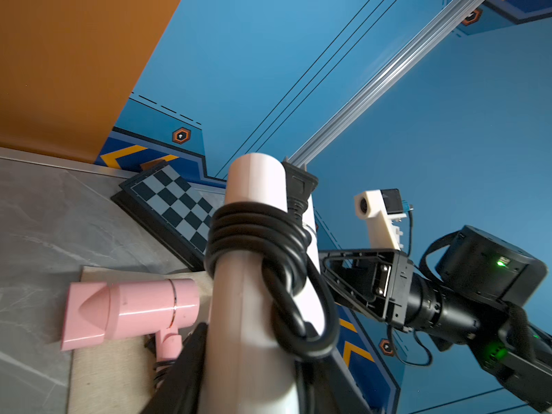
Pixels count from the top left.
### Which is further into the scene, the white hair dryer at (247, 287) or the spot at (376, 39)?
the spot at (376, 39)

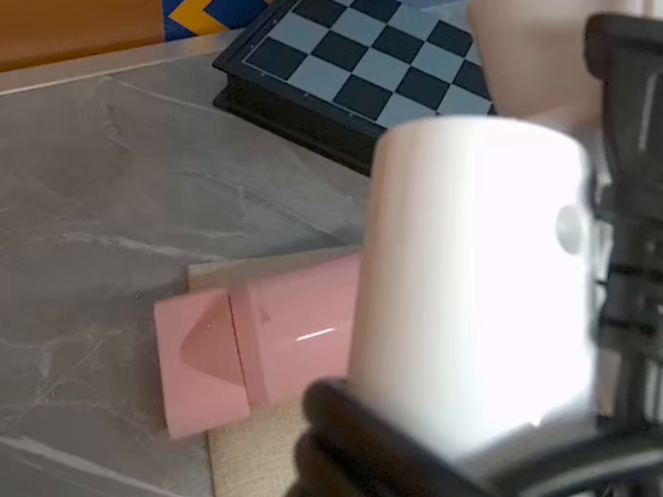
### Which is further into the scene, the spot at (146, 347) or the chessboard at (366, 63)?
the chessboard at (366, 63)

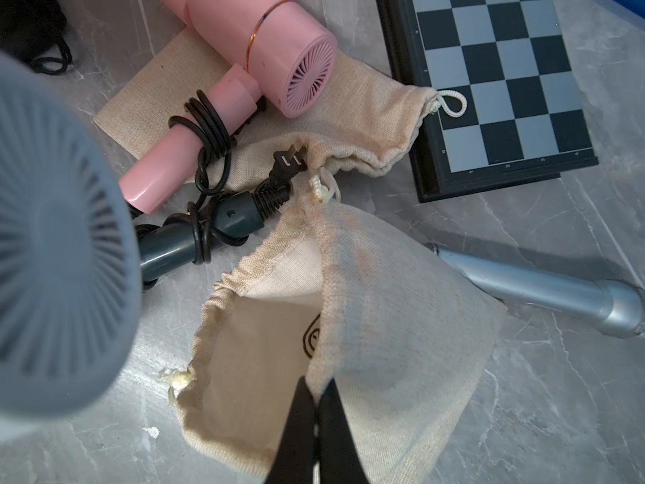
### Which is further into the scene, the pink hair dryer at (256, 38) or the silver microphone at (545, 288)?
the silver microphone

